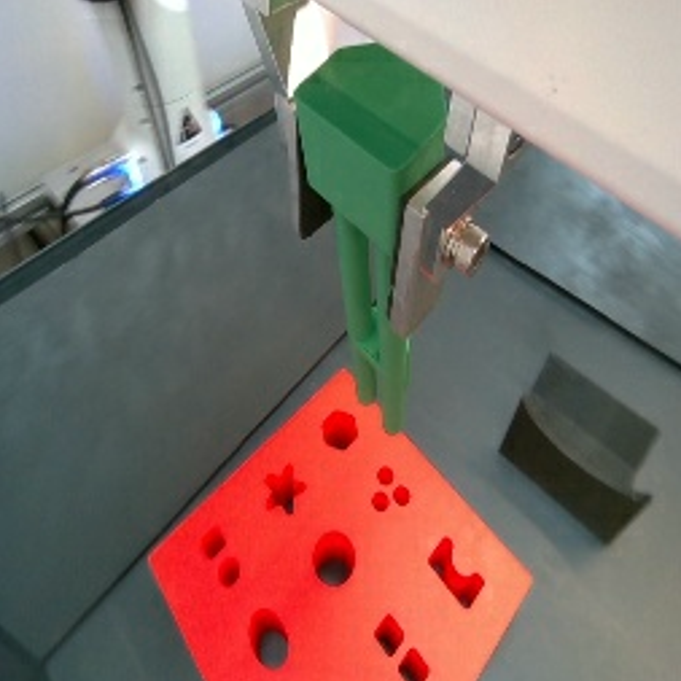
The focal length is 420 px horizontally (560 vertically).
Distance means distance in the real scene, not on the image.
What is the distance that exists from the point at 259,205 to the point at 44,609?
1.161ft

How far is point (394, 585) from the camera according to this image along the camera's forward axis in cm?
34.3

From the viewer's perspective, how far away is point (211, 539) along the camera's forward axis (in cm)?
37.0

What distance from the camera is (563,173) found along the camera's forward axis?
584 millimetres

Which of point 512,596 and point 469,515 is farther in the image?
point 469,515

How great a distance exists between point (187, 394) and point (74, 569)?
5.93 inches

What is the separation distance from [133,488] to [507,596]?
0.341m

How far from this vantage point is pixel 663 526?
422 millimetres

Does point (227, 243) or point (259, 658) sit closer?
point (259, 658)

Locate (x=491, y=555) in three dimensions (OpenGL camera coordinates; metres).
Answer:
(0.128, -0.137, -0.356)

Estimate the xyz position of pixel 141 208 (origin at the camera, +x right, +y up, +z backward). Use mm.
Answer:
(-199, 99, -417)

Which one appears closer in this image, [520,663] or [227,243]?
[520,663]

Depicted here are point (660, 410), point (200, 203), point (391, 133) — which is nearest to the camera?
point (391, 133)

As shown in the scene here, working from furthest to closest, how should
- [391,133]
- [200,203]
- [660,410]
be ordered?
[660,410] > [200,203] > [391,133]

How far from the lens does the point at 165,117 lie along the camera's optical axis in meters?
0.555

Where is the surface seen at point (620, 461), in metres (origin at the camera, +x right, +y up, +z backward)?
(0.299, -0.097, -0.450)

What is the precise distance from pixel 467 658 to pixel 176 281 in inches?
14.26

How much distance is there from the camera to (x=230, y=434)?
451mm

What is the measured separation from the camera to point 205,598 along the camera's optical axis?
337 mm

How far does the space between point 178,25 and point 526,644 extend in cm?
63.3

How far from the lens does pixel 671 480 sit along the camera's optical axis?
0.447 metres

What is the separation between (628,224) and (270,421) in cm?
49.1

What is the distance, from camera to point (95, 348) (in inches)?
15.02
